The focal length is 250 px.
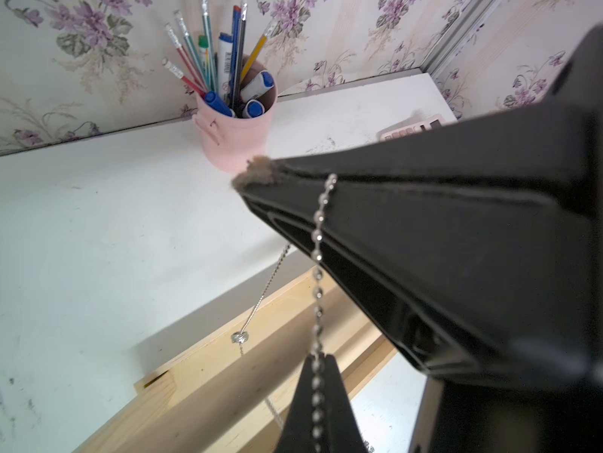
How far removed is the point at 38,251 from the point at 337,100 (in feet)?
1.57

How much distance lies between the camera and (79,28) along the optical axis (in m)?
0.27

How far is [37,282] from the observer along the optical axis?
294mm

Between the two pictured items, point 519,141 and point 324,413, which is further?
point 324,413

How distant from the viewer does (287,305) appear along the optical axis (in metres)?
0.35

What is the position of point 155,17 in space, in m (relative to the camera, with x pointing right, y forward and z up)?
(-0.160, 0.291, 0.216)

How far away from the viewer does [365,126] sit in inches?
19.30

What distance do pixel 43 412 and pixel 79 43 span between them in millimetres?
346

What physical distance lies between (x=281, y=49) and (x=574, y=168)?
451 millimetres

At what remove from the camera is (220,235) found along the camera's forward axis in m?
0.36

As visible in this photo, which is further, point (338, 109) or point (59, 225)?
point (338, 109)

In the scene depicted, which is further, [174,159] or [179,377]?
[174,159]

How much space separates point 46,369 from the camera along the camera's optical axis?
10.85 inches

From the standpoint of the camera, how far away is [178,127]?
387 mm

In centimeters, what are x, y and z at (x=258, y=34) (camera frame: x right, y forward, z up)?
(-5.9, 36.3, 25.5)

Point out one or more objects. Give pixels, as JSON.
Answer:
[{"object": "small ring pendant", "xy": [241, 338]}, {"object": "silver bead necklace", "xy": [318, 239]}]

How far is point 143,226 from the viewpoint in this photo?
33.6 centimetres

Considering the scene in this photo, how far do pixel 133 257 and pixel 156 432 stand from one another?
11.17 inches
